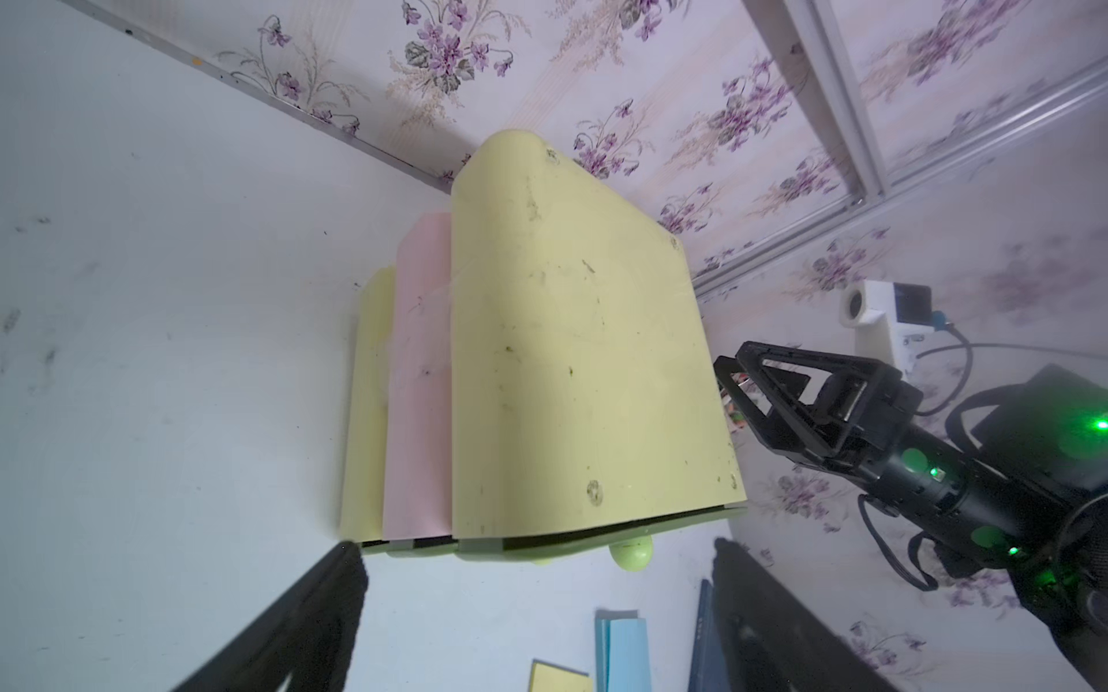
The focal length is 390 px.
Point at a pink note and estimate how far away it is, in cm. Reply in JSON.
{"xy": [417, 445], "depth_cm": 21.0}
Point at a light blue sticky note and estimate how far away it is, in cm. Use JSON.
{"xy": [629, 654], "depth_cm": 42.3}
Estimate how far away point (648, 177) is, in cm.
59.0
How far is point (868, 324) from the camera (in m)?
0.293
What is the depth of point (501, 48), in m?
0.392
